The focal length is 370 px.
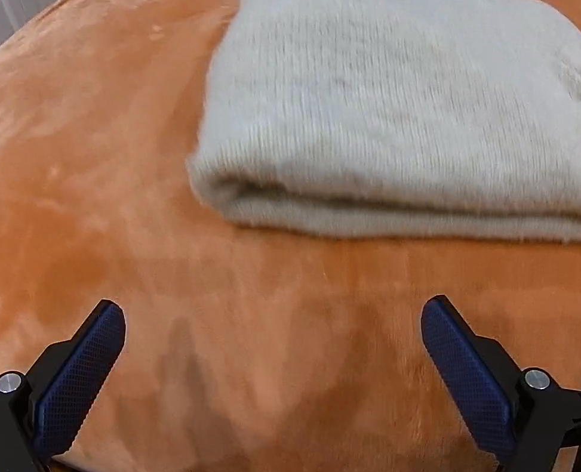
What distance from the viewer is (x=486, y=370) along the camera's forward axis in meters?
0.07

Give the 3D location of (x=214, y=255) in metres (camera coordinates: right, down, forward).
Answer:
(-0.034, 0.009, 0.162)

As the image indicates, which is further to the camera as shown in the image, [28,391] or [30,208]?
[30,208]

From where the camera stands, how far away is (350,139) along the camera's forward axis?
0.429ft

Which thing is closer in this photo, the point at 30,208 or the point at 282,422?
the point at 282,422

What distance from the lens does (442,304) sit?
102 mm

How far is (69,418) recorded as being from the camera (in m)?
0.07

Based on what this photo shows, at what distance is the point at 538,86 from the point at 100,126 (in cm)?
26.5

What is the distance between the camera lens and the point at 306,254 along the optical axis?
162 millimetres

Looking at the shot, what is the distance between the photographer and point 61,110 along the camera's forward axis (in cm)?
23.0

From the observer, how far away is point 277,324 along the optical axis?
145 millimetres

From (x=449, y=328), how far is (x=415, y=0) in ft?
0.59

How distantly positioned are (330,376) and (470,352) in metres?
0.06

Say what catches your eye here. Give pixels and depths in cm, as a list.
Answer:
- bed [3,217]: 17.2 cm
- folded cream sweater [415,110]: 13.9 cm

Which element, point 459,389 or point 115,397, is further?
point 115,397

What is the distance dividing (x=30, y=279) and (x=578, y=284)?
0.903 ft

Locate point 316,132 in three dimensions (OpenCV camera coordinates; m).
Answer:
(0.009, -0.037, 0.129)

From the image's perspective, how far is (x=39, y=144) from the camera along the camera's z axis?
8.16 inches
